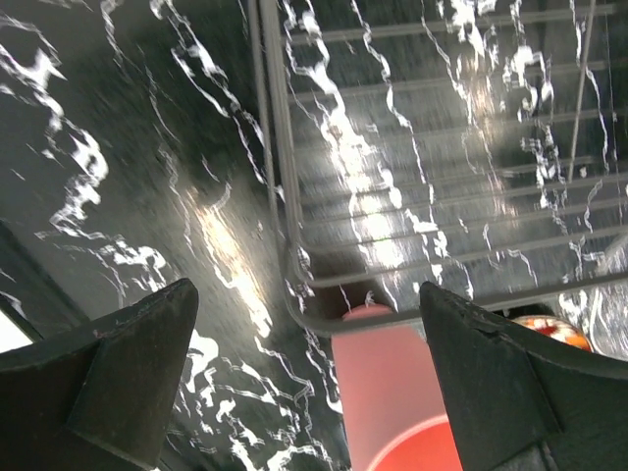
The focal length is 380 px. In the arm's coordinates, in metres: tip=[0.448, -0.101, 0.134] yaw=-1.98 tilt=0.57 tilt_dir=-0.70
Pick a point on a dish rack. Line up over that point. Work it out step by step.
Dish rack: pixel (371, 193)
Going straight down, the gripper lands at: (280, 212)
Offset right in the image: about 0.064 m
Offset up in the image: about 0.011 m
Image right, in the arm's axes = (cos(yaw), sin(yaw)) = (cos(-1.98), sin(-1.98)) = (-0.398, -0.917)
Image up, in the arm's axes = (-sin(yaw), cos(yaw)) = (0.917, -0.398)
Move = offset right * image right + offset up * image up = 0.064 * (-0.398, -0.917) + 0.011 * (0.917, -0.398) = (-0.015, -0.063) m
Goal = tip + move = (0.448, -0.101) + (-0.015, -0.063) = (0.433, -0.164) m
Distance to move = sqrt((-0.015)^2 + (-0.063)^2) = 0.065 m
Lined up before the move (within 0.02 m)? 0.065 >= 0.02, so no
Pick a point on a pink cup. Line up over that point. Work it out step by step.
Pink cup: pixel (393, 407)
Going straight down, the gripper lands at: (280, 212)
Offset right in the image: about 0.056 m
Offset up in the image: about -0.098 m
Image right, in the arm's axes = (cos(yaw), sin(yaw)) = (cos(-1.98), sin(-1.98)) = (-0.398, -0.917)
Image up, in the arm's axes = (-sin(yaw), cos(yaw)) = (0.917, -0.398)
Move = offset right * image right + offset up * image up = 0.056 * (-0.398, -0.917) + (-0.098) * (0.917, -0.398) = (-0.112, -0.012) m
Goal = tip + move = (0.448, -0.101) + (-0.112, -0.012) = (0.336, -0.113) m
Distance to move = sqrt((-0.112)^2 + (-0.012)^2) = 0.113 m
Lined up before the move (within 0.02 m)? 0.113 >= 0.02, so no
